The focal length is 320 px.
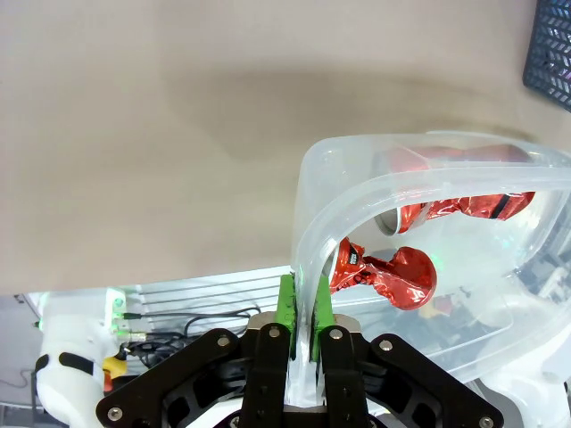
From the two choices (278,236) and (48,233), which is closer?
(48,233)

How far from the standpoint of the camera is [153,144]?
294 mm

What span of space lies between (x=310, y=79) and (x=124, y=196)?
22.0 centimetres

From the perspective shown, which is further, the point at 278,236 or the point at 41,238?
the point at 278,236

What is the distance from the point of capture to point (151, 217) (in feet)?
1.106

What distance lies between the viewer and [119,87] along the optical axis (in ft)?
0.817

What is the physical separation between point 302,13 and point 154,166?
0.203 meters

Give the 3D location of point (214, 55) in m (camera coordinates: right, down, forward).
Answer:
(-0.058, -0.151, 0.266)

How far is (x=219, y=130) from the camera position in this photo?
312 millimetres

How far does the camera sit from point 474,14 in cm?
25.8

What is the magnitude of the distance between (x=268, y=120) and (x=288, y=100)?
3.0 centimetres

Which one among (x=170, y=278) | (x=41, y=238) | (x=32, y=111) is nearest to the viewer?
(x=32, y=111)

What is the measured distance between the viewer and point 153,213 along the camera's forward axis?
0.336 metres

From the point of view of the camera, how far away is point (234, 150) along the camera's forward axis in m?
0.330

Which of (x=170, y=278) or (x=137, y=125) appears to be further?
(x=170, y=278)

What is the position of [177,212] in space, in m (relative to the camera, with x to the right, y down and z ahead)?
(-0.112, -0.009, 0.347)

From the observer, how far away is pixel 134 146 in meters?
0.287

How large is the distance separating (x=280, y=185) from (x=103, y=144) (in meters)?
0.197

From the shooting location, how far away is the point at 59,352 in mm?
386

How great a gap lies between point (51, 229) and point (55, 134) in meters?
0.108

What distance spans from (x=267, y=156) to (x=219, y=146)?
53 millimetres

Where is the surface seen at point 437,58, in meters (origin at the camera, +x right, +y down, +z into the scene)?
(0.171, -0.174, 0.288)

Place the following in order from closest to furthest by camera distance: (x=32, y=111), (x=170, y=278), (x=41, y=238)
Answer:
(x=32, y=111) < (x=41, y=238) < (x=170, y=278)
